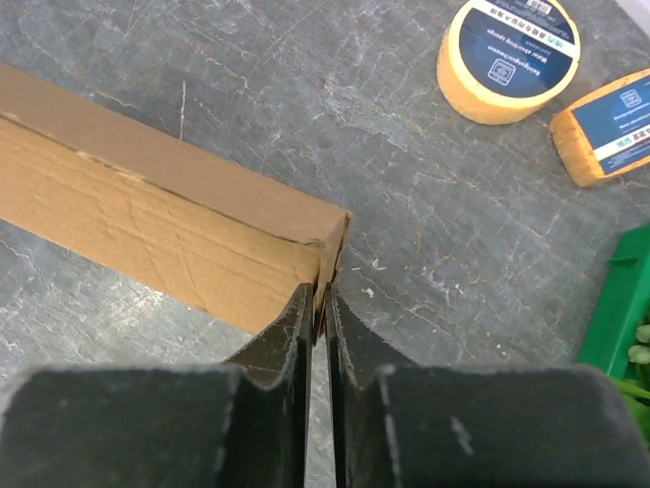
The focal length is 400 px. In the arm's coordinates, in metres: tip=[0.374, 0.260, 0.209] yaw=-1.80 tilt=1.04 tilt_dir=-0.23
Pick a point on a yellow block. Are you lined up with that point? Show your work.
Yellow block: pixel (604, 126)
Where the gripper would land, going straight down: (319, 301)
Error right in the picture ≈ 0.234 m
Error up in the picture ≈ 0.137 m
Picture right, in the arm's axes = (cos(yaw), sin(yaw)) = (cos(-1.80), sin(-1.80)) = (-0.227, -0.974)
Picture up, in the arm's axes = (-sin(yaw), cos(yaw)) = (0.974, -0.227)
Move = error right · picture right + error up · picture up = 0.234 · (-0.227, -0.974) + 0.137 · (0.974, -0.227) = (0.080, -0.259) m
Target = tip + move = (0.374, 0.260) + (0.080, -0.259) = (0.454, 0.001) m
Length of the move = √(0.080² + (-0.259)²) = 0.271 m
Lined up (within 0.02 m)? 0.271 ≥ 0.02, so no
